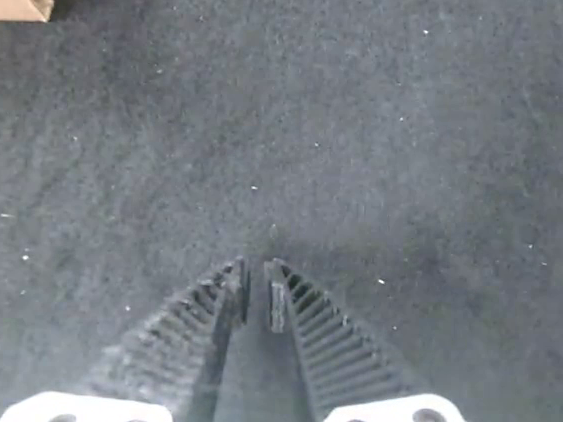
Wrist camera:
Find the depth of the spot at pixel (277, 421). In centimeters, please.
14.2 cm
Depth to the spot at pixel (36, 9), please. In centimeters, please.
15.5 cm
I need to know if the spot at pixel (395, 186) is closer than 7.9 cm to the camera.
Nope
